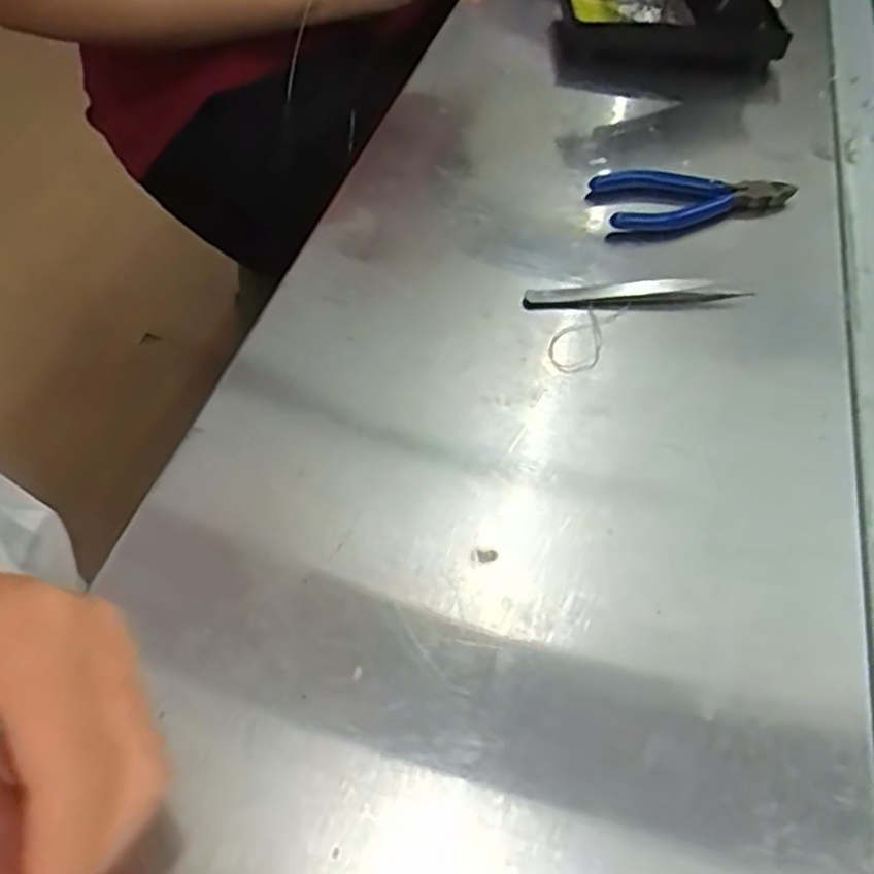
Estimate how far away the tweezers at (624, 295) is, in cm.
42.9
